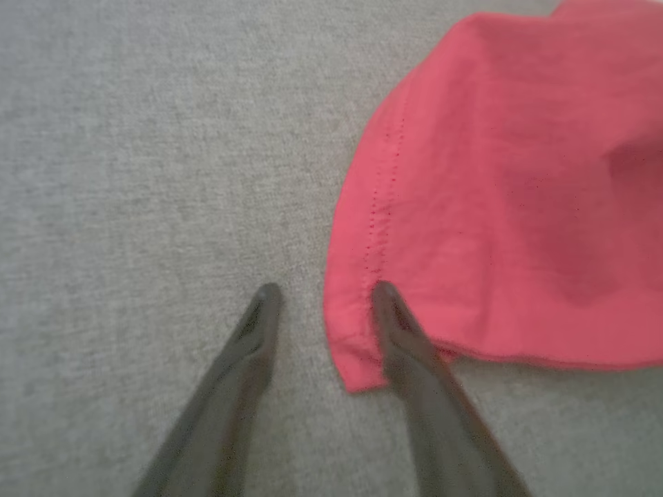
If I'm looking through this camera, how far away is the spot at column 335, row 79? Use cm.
About 13.6 cm.
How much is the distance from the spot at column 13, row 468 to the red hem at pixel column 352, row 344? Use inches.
About 3.2 in.
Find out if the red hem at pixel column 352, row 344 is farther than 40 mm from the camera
Yes.
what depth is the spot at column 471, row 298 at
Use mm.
About 106 mm.
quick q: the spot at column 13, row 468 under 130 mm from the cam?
Yes.
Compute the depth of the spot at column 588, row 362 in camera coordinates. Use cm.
About 10.5 cm.
